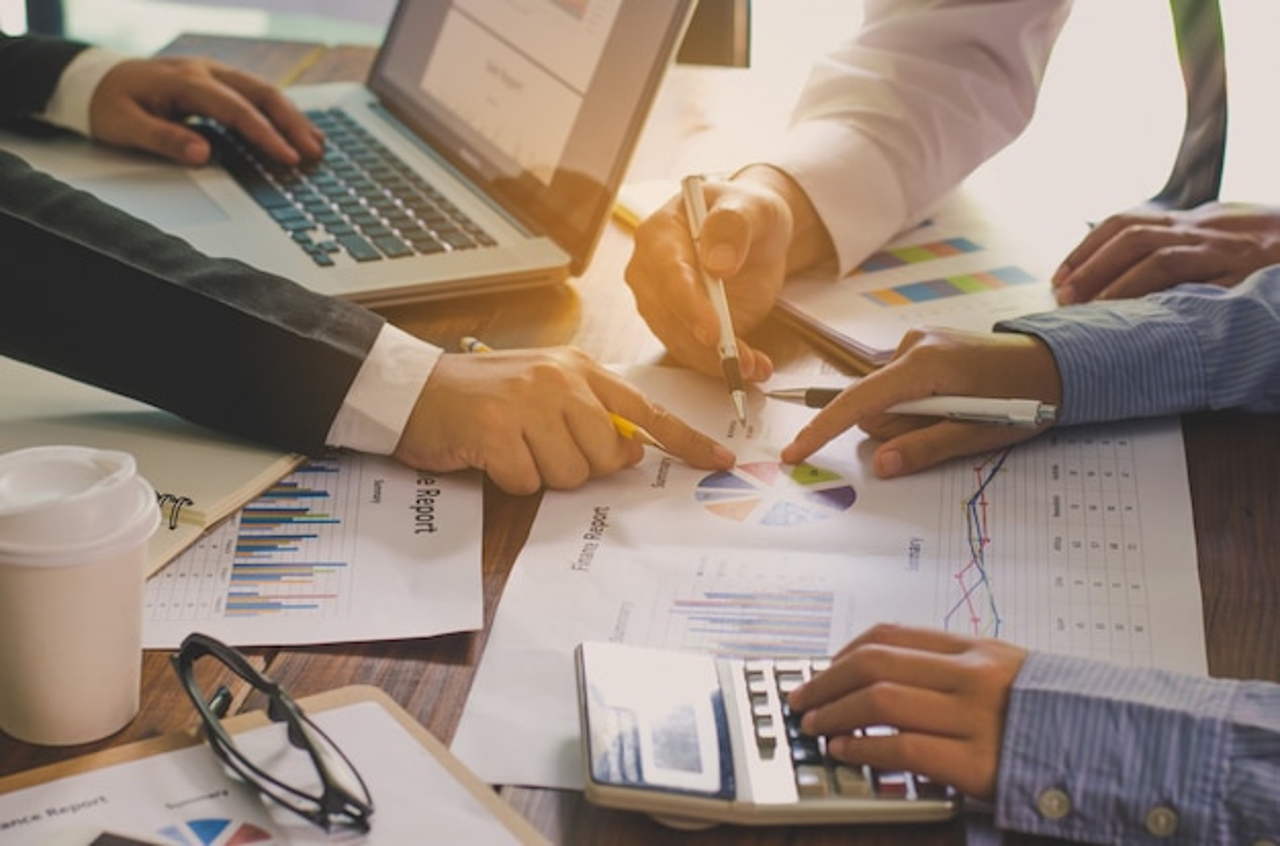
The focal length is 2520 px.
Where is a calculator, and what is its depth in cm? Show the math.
Position in the image: (726, 744)
Opposite edges: (579, 699), (951, 814)
Size in the image = √((951 - 579)² + (814 - 699)²) = 389 px
Real size ≈ 16.2 cm
Depth = focal length × real size / size in the image = 2520 × 16.2 / 389 = 104.9 cm
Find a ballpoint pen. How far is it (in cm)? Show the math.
Position in the image: (941, 407)
Opposite edges: (765, 395), (1056, 415)
Size in the image = √((1056 - 765)² + (415 - 395)²) = 292 px
Real size ≈ 15.0 cm
Depth = focal length × real size / size in the image = 2520 × 15.0 / 292 = 129.5 cm
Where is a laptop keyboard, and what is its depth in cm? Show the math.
Position in the image: (348, 197)
Opposite edges: (199, 127), (491, 244)
Size in the image = √((491 - 199)² + (244 - 127)²) = 315 px
Real size ≈ 19.8 cm
Depth = focal length × real size / size in the image = 2520 × 19.8 / 315 = 158.4 cm
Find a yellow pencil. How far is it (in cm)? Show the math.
Position in the image: (618, 419)
Opposite edges: (461, 340), (665, 448)
Size in the image = √((665 - 461)² + (448 - 340)²) = 231 px
Real size ≈ 11.9 cm
Depth = focal length × real size / size in the image = 2520 × 11.9 / 231 = 129.8 cm
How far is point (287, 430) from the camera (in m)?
1.282
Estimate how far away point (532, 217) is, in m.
1.540
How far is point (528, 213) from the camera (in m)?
1.545
